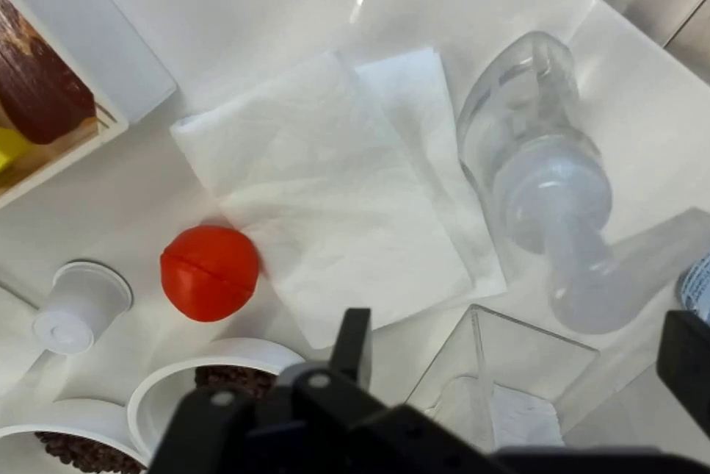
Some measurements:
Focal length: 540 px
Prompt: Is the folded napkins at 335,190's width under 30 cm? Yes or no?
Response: Yes

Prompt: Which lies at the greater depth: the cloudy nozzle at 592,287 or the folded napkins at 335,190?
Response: The more distant is the folded napkins.

